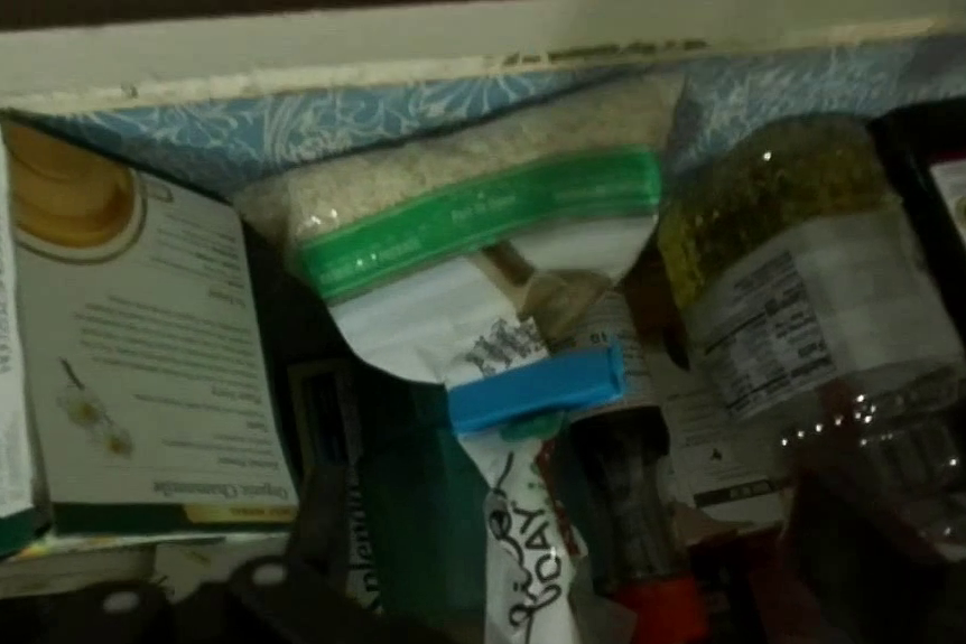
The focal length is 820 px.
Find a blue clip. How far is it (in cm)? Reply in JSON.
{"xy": [569, 382], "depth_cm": 23.8}
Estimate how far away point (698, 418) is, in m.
0.358
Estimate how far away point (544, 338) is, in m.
0.246
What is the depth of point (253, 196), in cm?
25.9
